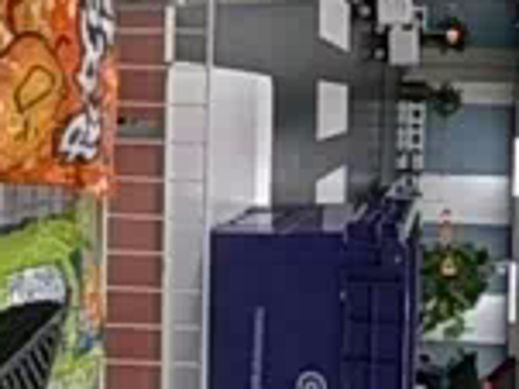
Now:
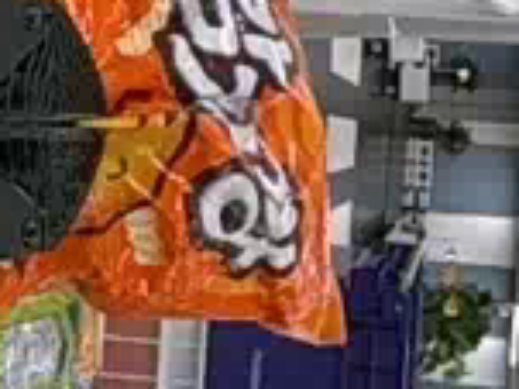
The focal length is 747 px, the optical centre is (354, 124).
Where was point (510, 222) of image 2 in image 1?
[504, 180]
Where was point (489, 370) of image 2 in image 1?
[489, 326]
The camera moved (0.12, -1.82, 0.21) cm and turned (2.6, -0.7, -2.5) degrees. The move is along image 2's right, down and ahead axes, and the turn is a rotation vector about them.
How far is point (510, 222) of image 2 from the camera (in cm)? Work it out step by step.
Match in image 1: (504, 180)
Lens distortion: small
Corrected for the turn = (504, 180) rotated by (-2.6, 0.7, 2.5) degrees = (511, 221)
Disparity in x = 511 - 510 = 1 px, too small to triangulate
Estimated depth ≈ 822.2 cm
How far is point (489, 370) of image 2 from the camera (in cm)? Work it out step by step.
Match in image 1: (489, 326)
Lens distortion: small
Corrected for the turn = (489, 326) rotated by (-2.6, 0.7, 2.5) degrees = (491, 369)
Disparity in x = 491 - 489 = 2 px, too small to triangulate
Estimated depth ≈ 787.5 cm
